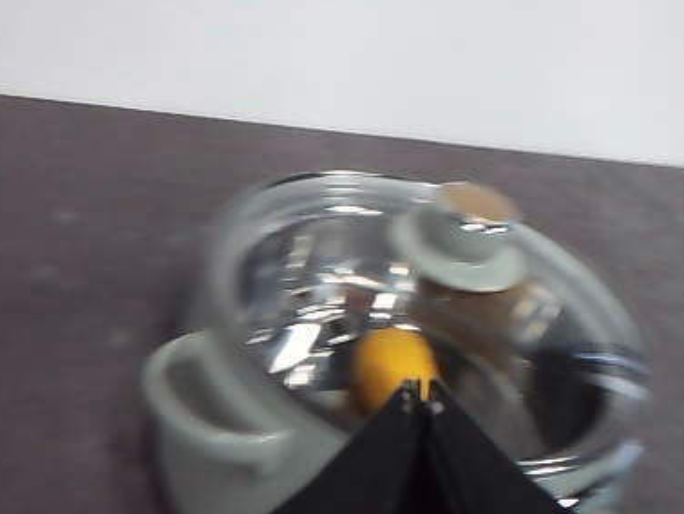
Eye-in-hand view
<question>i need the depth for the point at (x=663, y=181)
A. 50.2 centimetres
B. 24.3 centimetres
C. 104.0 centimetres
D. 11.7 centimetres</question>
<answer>C</answer>
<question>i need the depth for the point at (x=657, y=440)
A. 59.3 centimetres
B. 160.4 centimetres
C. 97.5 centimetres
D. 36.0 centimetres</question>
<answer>A</answer>
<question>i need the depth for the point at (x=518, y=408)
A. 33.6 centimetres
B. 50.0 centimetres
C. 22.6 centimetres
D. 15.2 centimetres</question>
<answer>B</answer>
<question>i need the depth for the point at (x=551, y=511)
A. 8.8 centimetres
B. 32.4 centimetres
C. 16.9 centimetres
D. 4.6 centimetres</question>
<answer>A</answer>
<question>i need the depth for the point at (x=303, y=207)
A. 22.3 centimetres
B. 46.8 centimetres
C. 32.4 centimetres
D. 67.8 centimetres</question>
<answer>B</answer>
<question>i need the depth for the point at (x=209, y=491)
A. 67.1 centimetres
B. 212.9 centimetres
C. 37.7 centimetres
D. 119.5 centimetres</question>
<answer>C</answer>
